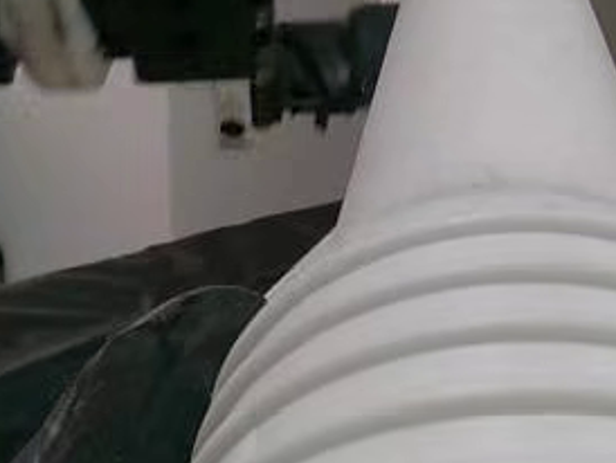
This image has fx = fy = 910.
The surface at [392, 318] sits 0.06 meters from the camera.
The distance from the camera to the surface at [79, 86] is 0.19 meters.
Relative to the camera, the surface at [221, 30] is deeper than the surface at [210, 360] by 0.09 meters.
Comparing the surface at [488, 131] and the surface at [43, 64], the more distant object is the surface at [43, 64].
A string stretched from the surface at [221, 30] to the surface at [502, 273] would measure 0.12 meters.
